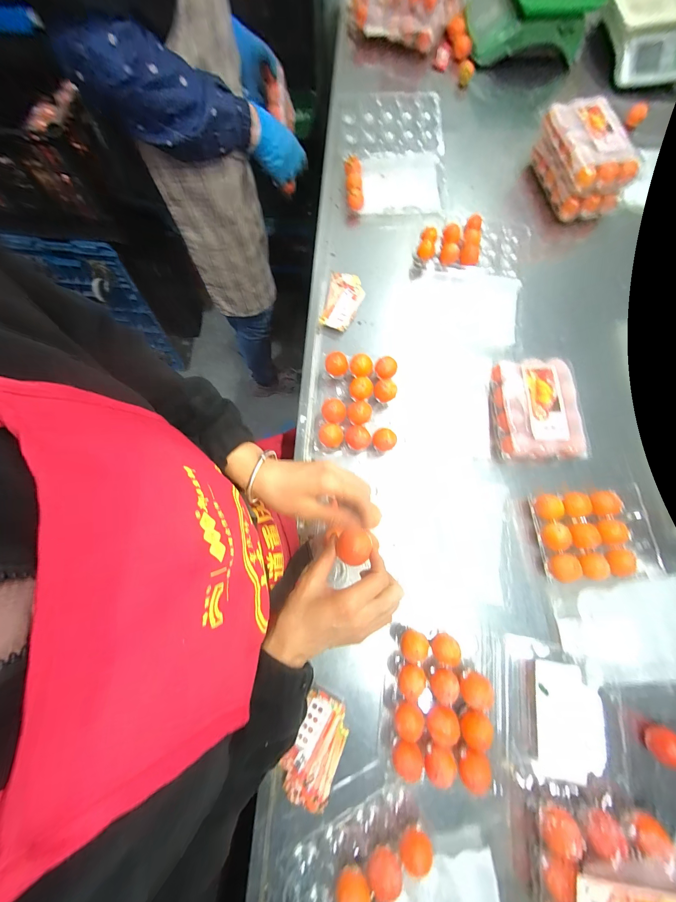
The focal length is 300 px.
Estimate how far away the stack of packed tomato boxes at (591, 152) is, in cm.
67.7
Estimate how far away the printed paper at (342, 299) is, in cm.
63.2
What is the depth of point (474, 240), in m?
0.628
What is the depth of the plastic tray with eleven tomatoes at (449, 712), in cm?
42.8
